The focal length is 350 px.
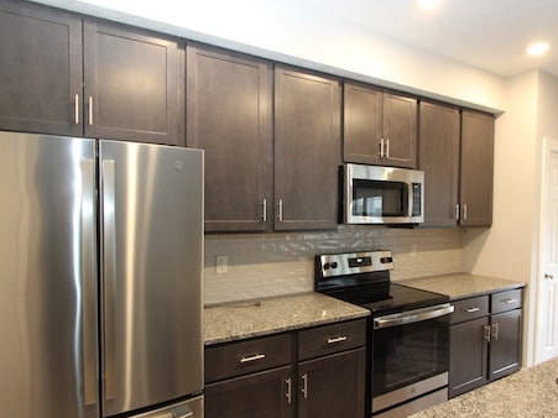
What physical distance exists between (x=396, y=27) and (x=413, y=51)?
329 mm

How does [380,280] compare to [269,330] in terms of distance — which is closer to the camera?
[269,330]

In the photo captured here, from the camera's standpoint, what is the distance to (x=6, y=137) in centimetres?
124

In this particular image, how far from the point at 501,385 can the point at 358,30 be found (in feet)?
7.01

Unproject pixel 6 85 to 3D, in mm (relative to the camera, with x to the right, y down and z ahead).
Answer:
(-1115, -503, 1503)

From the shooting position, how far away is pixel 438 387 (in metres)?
2.39

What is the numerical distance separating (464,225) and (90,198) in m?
2.85

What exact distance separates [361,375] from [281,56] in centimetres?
196

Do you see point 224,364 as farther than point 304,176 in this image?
No

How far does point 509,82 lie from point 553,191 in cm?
105

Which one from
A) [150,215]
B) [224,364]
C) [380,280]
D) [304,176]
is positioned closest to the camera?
[150,215]

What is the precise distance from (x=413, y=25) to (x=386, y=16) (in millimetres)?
226

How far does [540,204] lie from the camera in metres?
2.86

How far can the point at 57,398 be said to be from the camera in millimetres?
1292

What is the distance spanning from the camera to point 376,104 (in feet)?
8.10

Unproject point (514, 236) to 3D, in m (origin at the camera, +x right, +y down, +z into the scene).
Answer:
(2.07, 0.25, 2.96)

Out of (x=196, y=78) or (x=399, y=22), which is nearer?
(x=196, y=78)

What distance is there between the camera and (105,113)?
5.49ft

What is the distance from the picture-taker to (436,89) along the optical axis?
8.65 feet

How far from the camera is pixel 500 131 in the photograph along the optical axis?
3.10 metres

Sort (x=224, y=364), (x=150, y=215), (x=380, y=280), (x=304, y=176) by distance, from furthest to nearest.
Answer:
1. (x=380, y=280)
2. (x=304, y=176)
3. (x=224, y=364)
4. (x=150, y=215)

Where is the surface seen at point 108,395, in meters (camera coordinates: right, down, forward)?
(-0.66, 0.72, 1.36)

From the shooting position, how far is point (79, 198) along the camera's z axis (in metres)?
1.32
